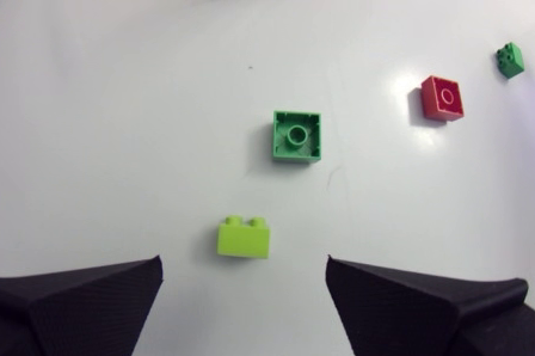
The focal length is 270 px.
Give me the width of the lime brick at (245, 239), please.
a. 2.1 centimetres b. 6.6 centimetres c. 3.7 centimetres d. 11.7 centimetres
a
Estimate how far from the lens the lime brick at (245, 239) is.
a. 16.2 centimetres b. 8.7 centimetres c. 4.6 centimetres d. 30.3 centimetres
a
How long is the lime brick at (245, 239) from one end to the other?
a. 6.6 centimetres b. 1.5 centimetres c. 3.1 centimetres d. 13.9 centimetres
c
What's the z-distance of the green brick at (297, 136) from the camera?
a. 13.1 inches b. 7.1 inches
b
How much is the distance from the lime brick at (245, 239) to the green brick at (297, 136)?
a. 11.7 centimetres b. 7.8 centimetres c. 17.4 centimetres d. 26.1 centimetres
b
